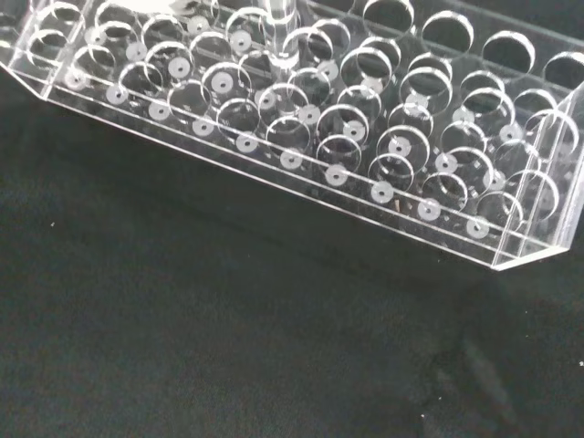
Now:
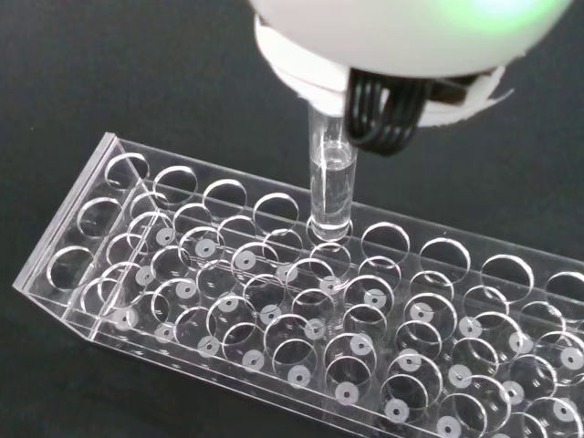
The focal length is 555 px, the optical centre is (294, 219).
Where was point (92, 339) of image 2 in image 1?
[46, 97]
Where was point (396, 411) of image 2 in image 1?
[336, 177]
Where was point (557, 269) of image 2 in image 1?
[498, 29]
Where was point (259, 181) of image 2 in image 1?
out of view
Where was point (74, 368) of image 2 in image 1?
[29, 123]
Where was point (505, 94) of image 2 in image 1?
out of view
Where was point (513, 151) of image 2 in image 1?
out of view
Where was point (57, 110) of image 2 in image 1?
out of view
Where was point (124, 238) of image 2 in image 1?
out of view
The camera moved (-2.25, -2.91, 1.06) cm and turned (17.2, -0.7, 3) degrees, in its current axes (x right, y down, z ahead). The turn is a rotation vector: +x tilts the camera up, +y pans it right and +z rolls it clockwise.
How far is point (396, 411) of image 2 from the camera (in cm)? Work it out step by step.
Match in image 1: (336, 177)
Lens distortion: small
Corrected for the turn = (336, 177) rotated by (-17.2, 0.7, -3) degrees = (346, 343)
Shift in y = 343 - 411 = -68 px
Pixels from centre = 343 - 219 = 124 px
Depth = (focal length * move down - pixels from centre * move ahead) / shift = (555 * (-2.91) - 124 * 1.06) / (-68) = (-1615.05 - 131.44) / (-68) = -1746.49 / (-68) = 25.7 cm
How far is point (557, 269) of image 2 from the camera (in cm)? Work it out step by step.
Match in image 1: (498, 29)
Lens distortion: small
Corrected for the turn = (498, 29) rotated by (-17.2, 0.7, -3) degrees = (489, 192)
Shift in y = 192 - 269 = -77 px
Pixels from centre = 192 - 219 = -27 px
Depth = (focal length * move down - pixels from centre * move ahead) / shift = (555 * (-2.91) - (-27) * 1.06) / (-77) = (-1615.05 - (-28.62)) / (-77) = -1586.43 / (-77) = 20.6 cm
